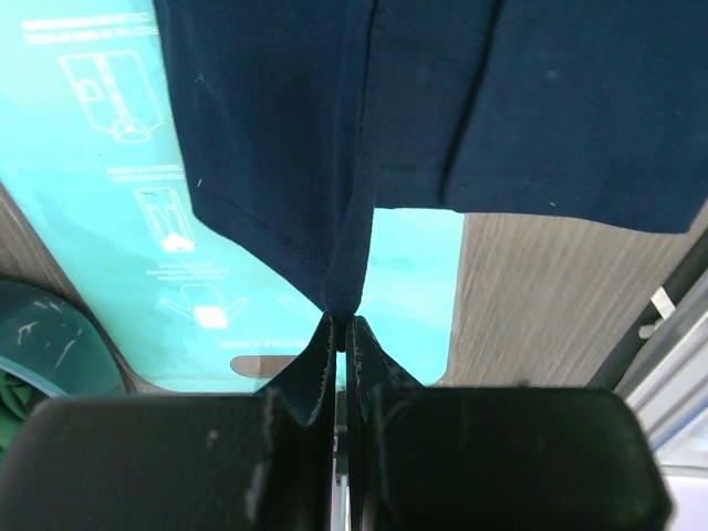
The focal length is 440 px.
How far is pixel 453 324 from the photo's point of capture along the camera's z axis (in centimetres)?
29.6

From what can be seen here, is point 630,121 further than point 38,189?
No

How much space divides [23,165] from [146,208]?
6.4cm

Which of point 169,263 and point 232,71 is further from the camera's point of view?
point 169,263

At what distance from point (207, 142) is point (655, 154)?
0.210m

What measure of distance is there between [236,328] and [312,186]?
14.7 centimetres

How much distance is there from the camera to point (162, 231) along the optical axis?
252 mm

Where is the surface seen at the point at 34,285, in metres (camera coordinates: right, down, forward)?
(-0.215, 0.012, 0.288)

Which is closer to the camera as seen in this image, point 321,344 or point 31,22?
point 321,344

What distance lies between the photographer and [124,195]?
0.775 feet

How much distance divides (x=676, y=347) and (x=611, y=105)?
0.683ft

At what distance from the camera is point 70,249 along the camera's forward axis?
265mm

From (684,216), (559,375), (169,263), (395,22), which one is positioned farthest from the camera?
(559,375)

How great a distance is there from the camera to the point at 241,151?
20.7 centimetres

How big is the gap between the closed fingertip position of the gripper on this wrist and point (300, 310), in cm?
14.6

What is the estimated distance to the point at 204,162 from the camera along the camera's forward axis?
0.705ft

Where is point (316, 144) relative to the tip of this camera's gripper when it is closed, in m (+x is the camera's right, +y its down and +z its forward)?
(-0.014, -0.074, 0.045)

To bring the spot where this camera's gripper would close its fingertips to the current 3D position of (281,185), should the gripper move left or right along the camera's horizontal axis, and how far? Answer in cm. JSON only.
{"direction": "left", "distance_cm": 3.2}

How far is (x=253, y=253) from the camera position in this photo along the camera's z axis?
0.240 metres

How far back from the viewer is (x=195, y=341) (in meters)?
0.319

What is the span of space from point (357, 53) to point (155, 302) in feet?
0.697

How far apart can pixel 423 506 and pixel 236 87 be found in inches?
7.55

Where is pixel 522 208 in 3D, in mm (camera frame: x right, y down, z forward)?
(87, -31, 224)

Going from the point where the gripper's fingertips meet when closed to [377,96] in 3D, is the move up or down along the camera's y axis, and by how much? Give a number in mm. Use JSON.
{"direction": "up", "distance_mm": 90}

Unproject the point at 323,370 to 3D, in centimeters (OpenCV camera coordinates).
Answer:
(-0.7, 2.2, 9.5)

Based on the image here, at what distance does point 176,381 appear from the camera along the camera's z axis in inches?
13.97

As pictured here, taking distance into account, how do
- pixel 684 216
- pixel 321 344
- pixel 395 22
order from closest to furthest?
pixel 321 344
pixel 395 22
pixel 684 216
